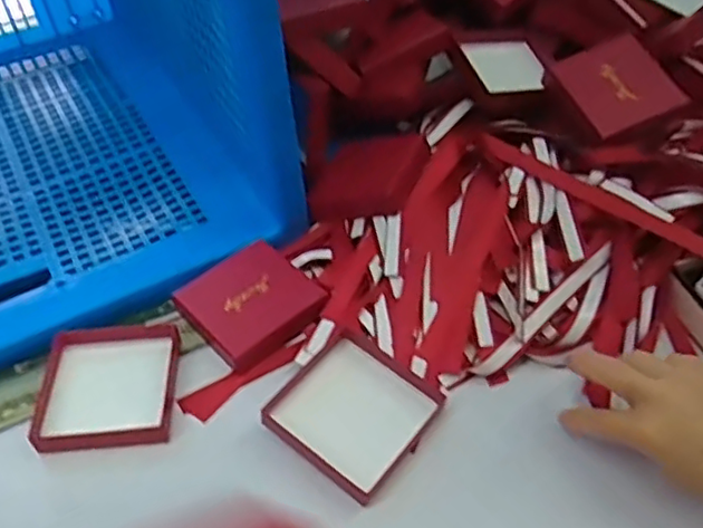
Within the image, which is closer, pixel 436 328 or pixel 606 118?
pixel 436 328

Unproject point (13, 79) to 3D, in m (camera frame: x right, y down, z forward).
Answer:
(-0.400, -0.218, 0.824)

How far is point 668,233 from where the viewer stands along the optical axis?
530 millimetres

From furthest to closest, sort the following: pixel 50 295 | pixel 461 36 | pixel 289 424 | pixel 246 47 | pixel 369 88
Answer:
1. pixel 461 36
2. pixel 369 88
3. pixel 50 295
4. pixel 246 47
5. pixel 289 424

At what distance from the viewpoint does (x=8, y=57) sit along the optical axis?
86.2cm

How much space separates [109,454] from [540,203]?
38.0cm

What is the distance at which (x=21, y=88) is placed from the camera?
0.81m

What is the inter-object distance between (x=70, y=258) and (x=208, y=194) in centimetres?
13.2

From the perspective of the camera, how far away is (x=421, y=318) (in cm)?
53.3

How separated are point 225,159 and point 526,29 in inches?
12.74

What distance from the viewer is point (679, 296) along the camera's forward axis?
19.92 inches

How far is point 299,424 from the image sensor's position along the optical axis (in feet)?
1.48

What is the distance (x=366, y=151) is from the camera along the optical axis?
25.14 inches

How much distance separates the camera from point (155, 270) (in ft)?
1.94

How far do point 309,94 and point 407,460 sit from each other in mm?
313

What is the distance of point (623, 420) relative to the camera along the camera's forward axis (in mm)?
418

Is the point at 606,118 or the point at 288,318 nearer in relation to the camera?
the point at 288,318

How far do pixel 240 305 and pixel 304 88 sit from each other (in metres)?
0.19

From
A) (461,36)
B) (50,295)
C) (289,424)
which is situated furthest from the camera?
(461,36)

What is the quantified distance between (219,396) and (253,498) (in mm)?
90

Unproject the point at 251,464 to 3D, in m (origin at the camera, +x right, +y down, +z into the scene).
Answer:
(-0.067, 0.134, 0.461)

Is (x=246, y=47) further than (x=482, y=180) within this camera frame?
No

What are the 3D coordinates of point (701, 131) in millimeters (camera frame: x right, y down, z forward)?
(326, -124, 644)
